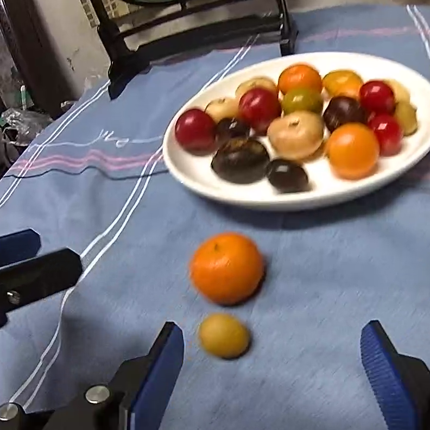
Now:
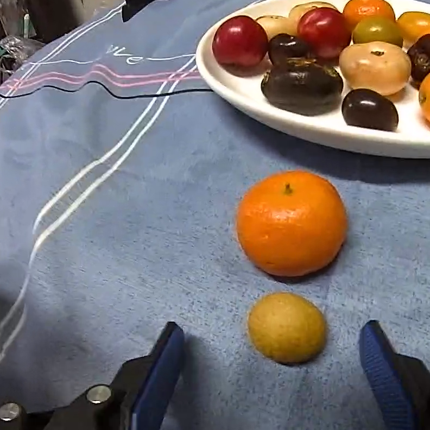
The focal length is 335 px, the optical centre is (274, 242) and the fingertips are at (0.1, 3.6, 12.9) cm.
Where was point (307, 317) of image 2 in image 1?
[230, 326]
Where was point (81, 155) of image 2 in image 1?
[89, 231]
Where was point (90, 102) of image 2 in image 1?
[90, 186]
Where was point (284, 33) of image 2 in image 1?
[227, 117]
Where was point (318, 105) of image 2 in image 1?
[254, 173]
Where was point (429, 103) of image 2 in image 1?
[332, 158]
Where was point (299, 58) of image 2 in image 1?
[236, 139]
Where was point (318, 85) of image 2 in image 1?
[248, 160]
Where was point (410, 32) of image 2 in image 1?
[332, 90]
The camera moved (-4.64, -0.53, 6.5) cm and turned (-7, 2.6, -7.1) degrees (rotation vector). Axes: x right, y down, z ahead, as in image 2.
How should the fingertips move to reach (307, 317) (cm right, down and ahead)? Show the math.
Match in image 1: (230, 326)
Lens distortion: small
Corrected for the turn = (230, 326) rotated by (7, -2.6, 7.1) degrees = (208, 277)
Disparity in x = 208 - 307 = -99 px
Pixels from centre = 208 - 274 = -66 px
Depth = (focal length * move right - pixels from centre * move ahead) / disparity = (335 * (-4.64) - (-66) * 6.5) / (-99) = (-1554.4 - (-429)) / (-99) = -1125.4 / (-99) = 11.4 cm
Right of the camera = (x - centre x) * depth / focal length = (307 - 274) * 11.4 / 335 = 1.1 cm
Down from the camera = (y - centre y) * depth / focal length = (317 - 242) * 11.4 / 335 = 2.6 cm
From the fingertips = (right, down, depth) - fingertips = (1.1, 2.6, 11.4) - (0.1, 3.6, 12.9) = (1.0, -1.0, -1.5) cm
Between the fingers? maybe
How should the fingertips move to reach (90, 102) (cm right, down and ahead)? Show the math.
Match in image 1: (90, 186)
Lens distortion: too large to triangulate
Depth ≈ 23.1 cm
Right of the camera ≈ -15.4 cm
Down from the camera ≈ -11.7 cm
From the fingertips = (right, down, depth) - fingertips = (-15.4, -11.7, 23.1) - (0.1, 3.6, 12.9) = (-15.5, -15.3, 10.2) cm
Between the fingers? no
